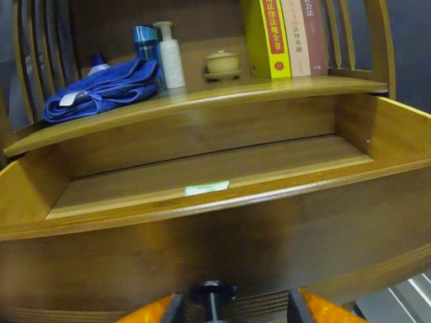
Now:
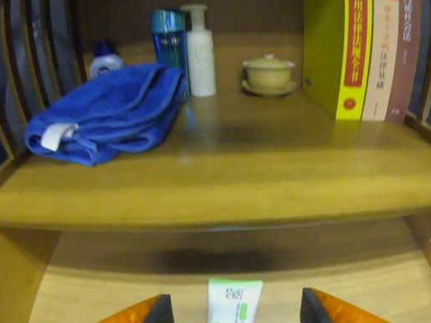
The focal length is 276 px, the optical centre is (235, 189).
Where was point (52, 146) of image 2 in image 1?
[68, 104]
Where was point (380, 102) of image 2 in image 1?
[303, 61]
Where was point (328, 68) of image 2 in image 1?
[260, 47]
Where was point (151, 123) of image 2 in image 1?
[138, 84]
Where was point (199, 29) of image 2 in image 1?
[167, 39]
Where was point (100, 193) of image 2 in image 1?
[105, 116]
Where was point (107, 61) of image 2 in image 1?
[100, 68]
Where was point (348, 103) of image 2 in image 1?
[278, 65]
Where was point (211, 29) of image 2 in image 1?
[177, 39]
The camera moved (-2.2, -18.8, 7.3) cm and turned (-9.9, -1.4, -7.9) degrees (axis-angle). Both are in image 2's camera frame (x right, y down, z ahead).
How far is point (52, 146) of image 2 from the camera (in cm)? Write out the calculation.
Same point in image 1: (68, 104)
Lens distortion: too large to triangulate
Depth by eye: about 24.4 cm
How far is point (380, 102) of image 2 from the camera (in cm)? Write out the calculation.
Same point in image 1: (303, 61)
Lens distortion: too large to triangulate
Depth by eye: about 32.7 cm
